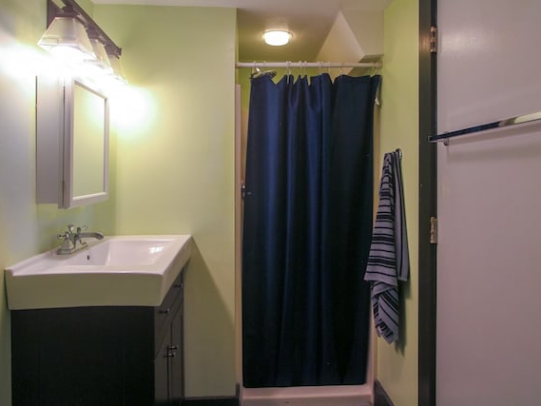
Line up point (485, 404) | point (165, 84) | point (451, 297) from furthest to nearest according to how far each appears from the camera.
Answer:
point (165, 84), point (451, 297), point (485, 404)

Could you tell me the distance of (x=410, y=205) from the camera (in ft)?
5.78

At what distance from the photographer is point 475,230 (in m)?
1.24

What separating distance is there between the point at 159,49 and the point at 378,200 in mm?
1484

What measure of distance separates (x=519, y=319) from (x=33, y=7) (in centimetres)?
197

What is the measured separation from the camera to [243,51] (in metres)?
2.79

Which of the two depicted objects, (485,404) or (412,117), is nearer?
(485,404)

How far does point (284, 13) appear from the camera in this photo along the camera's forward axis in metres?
2.12

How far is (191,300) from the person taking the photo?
2.08 metres

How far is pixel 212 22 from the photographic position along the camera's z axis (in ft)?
6.79

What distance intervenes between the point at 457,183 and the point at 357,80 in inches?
42.1

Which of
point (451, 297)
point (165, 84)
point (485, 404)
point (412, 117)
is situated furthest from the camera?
point (165, 84)

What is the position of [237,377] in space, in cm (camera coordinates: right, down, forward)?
(-19, 101, 213)

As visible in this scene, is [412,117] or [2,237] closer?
[2,237]

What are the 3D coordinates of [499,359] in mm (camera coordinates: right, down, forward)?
(707, 484, 1114)

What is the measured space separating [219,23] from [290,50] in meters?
0.83

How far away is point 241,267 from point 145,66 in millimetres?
1281

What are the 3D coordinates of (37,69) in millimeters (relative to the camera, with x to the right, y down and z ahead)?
(-900, -515, 1433)

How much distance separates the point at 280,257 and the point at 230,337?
0.54 meters

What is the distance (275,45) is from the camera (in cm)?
250

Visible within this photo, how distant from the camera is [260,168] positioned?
2.20 metres

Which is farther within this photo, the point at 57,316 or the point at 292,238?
the point at 292,238

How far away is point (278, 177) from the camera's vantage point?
2201 mm
